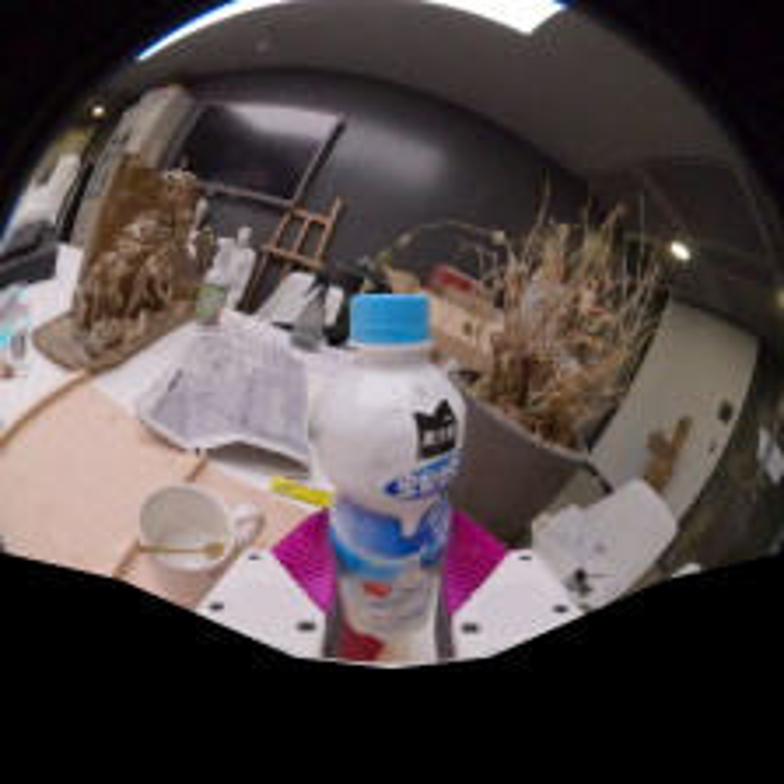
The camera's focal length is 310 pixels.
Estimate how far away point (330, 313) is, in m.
1.55
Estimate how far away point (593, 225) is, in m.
2.21
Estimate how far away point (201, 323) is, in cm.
60.9
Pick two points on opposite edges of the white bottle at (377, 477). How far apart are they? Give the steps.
Physical size ≈ 4.1 cm
Edge pixels: (327, 477), (453, 477)
Apparent size = 453 - 327 = 126 px
